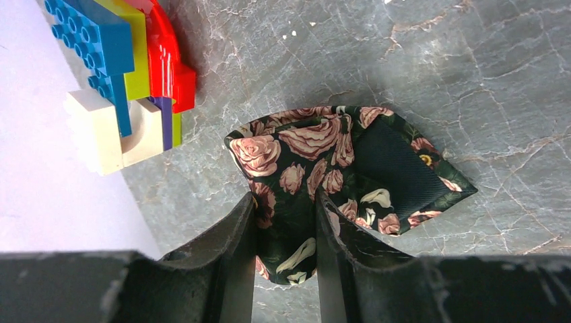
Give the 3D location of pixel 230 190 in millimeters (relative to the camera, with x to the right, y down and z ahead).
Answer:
(-56, 27, 272)

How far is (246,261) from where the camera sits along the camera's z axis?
0.280 ft

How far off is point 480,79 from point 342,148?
2.55 inches

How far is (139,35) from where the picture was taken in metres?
0.201

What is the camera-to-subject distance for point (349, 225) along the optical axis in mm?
98

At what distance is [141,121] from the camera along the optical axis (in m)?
0.250

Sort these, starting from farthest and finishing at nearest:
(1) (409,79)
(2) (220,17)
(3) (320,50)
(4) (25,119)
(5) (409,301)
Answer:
(4) (25,119), (2) (220,17), (3) (320,50), (1) (409,79), (5) (409,301)

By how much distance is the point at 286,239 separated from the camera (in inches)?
4.79

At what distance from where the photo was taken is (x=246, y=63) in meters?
0.197

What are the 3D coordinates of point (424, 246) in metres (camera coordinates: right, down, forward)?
(0.078, 0.049, 0.167)

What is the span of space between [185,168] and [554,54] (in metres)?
0.297

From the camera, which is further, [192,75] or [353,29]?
[192,75]

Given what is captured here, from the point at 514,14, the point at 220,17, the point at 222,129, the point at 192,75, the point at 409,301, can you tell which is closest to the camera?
the point at 409,301

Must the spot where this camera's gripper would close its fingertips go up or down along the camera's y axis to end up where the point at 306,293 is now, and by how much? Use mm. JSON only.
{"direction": "down", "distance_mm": 100}

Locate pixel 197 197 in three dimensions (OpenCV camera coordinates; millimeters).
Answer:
(-102, 39, 320)

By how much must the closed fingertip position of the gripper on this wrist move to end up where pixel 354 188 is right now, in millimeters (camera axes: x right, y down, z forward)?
(38, -4, 13)

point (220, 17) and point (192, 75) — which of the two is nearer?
point (220, 17)

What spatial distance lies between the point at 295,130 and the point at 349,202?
6.1 cm

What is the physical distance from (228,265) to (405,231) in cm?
12.6

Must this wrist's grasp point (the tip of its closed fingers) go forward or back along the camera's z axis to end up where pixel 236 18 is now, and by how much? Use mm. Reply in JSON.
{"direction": "forward", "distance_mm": 37}

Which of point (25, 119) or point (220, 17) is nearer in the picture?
point (220, 17)

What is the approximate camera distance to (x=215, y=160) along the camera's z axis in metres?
0.269

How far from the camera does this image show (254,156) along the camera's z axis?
0.371ft

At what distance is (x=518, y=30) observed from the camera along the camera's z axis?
106mm

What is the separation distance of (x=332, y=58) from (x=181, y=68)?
0.395 ft

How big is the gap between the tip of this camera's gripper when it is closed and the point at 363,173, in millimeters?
47

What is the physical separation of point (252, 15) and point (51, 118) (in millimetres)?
424
